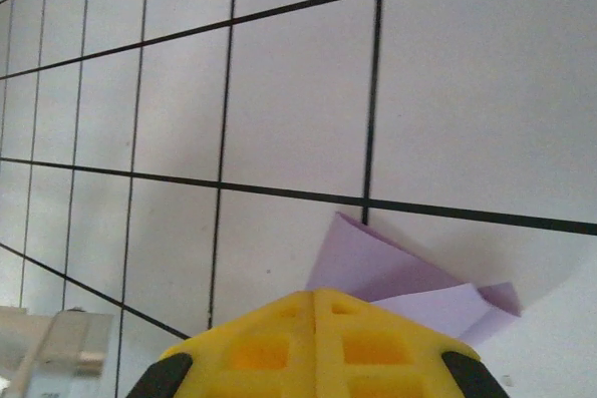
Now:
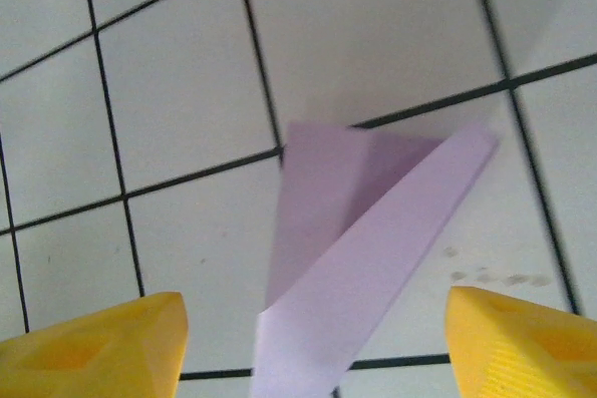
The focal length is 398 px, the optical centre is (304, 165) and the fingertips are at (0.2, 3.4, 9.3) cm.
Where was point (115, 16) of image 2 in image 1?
[252, 14]
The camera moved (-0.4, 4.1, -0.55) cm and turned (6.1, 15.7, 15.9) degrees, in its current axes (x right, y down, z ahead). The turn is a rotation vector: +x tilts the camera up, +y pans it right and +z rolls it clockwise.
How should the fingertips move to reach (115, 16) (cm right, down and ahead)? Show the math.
In image 1: (252, 14)
Lens distortion: small
Without the rotation = (252, 14) rotated by (-6.1, -15.7, -15.9) degrees = (102, 86)
Shift in y = 86 − 16 = 70 px
Pixels from centre = 86 − 165 = -79 px
Depth = (focal length × move down − pixels from centre × move ahead) ÷ shift = (398 × 4.1 − (-79) × (-0.55)) ÷ 70 = (1631.8 − 43.45) ÷ 70 = 1588.35 ÷ 70 = 22.7 cm
Right of the camera ≈ -10.9 cm
Down from the camera ≈ -8.6 cm
From the fingertips = (right, down, depth) − fingertips = (-10.9, -8.6, 22.7) − (0.2, 3.4, 9.3) = (-11.1, -12.0, 13.4) cm
Between the fingers? no
